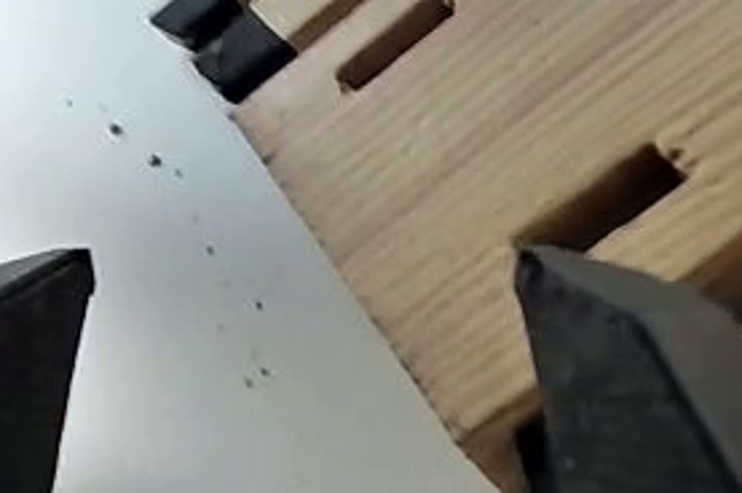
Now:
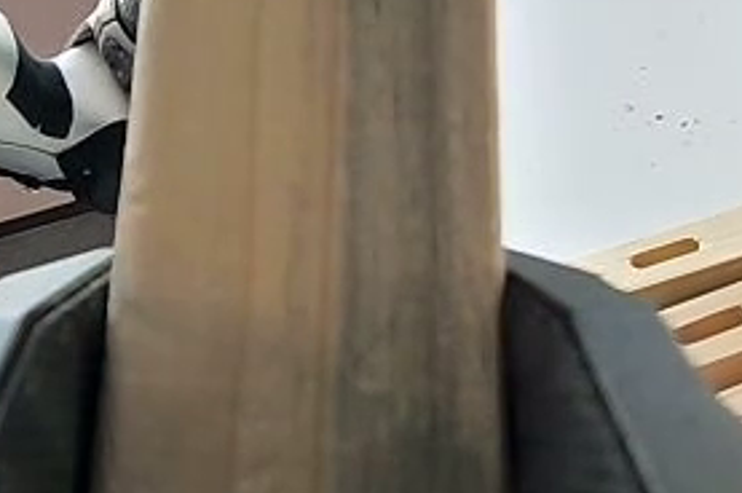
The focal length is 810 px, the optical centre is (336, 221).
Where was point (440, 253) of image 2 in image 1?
moved
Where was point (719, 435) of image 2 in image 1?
on the gripper
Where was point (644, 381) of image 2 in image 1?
on the gripper
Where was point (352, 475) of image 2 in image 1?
moved
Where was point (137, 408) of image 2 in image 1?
moved
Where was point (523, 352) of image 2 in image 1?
on the gripper
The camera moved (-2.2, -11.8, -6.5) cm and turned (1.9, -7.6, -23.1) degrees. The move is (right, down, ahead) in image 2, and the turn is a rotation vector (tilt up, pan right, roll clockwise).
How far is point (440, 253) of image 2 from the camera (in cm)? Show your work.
Same point in image 1: it moved, so can't triangulate
Estimated depth ≈ 8.4 cm
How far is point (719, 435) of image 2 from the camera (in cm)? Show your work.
Same point in image 1: it moves with the camera, so can't triangulate
Estimated depth ≈ 6.2 cm
